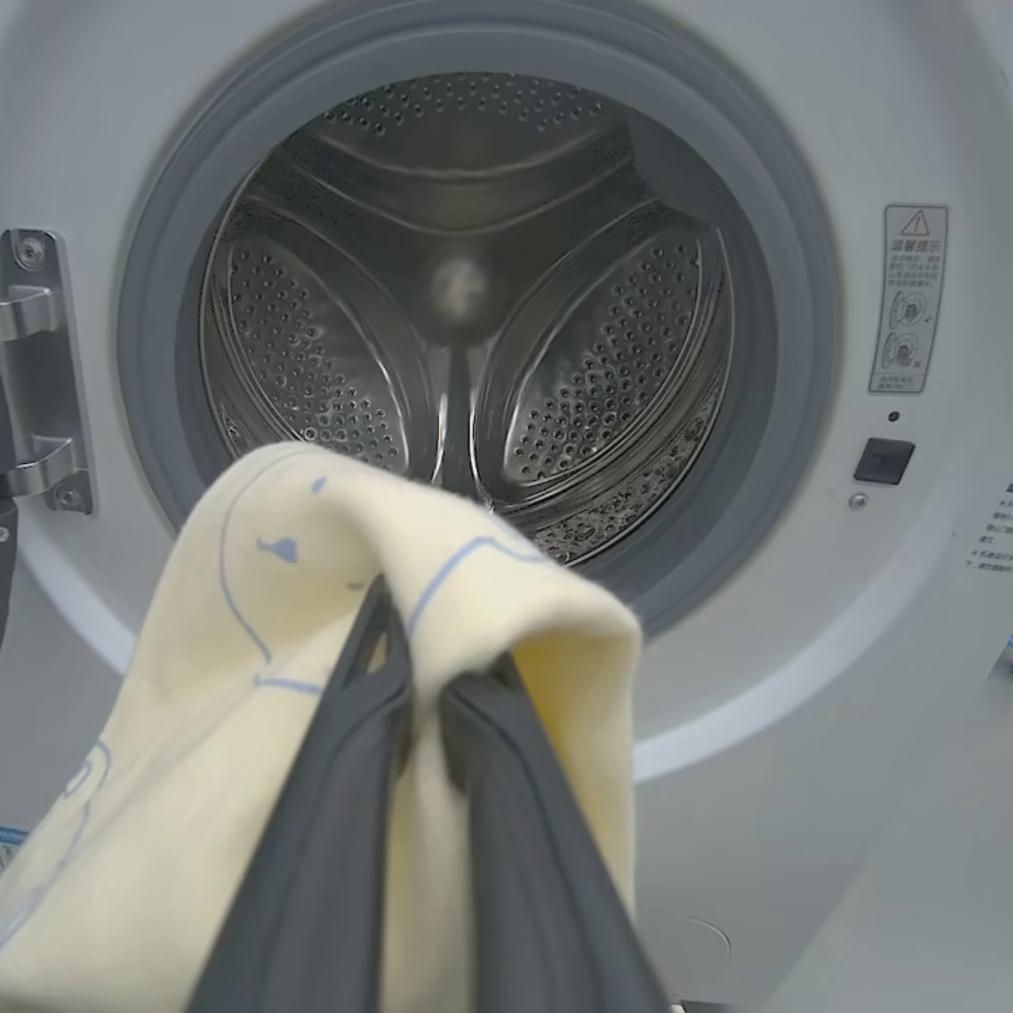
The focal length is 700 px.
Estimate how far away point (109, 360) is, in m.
0.287
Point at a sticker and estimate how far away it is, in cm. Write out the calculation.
Pixel: (913, 220)
Endpoints: (900, 393), (917, 205)
Size in pixels = √((917 - 900)² + (393 - 205)²) = 189 px
Actual size ≈ 7.8 cm
Distance = focal length · actual size / size in pixels = 700 · 7.8 / 189 = 28.9 cm
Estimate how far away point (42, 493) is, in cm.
31.6
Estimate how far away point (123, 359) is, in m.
0.285
